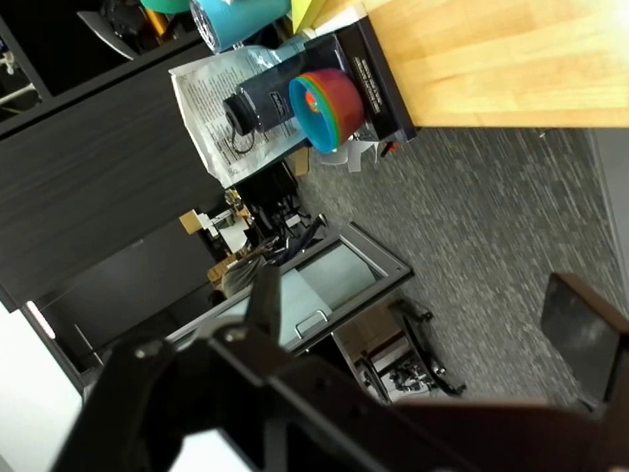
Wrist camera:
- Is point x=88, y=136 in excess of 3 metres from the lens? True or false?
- false
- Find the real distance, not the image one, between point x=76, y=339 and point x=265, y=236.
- approximately 2.10 metres
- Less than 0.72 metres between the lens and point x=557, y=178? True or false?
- false
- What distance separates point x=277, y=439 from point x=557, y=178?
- approximately 1.65 metres
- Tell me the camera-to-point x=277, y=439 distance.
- approximately 0.10 metres
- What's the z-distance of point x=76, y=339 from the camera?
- approximately 4.77 metres
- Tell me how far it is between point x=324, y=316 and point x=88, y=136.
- approximately 2.06 metres
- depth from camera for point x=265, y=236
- approximately 4.77 metres
